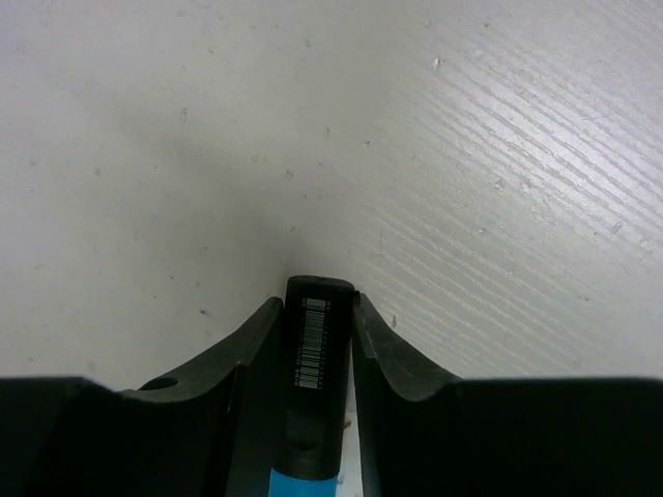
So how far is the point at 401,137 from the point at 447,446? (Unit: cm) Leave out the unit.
12
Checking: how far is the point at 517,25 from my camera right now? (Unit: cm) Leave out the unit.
13
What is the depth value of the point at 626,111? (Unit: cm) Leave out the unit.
13
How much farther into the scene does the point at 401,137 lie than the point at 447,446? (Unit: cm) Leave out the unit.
10
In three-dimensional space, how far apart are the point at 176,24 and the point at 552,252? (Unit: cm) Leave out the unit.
15
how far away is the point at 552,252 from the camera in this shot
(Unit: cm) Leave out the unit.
14
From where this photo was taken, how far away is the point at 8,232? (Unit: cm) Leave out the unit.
16
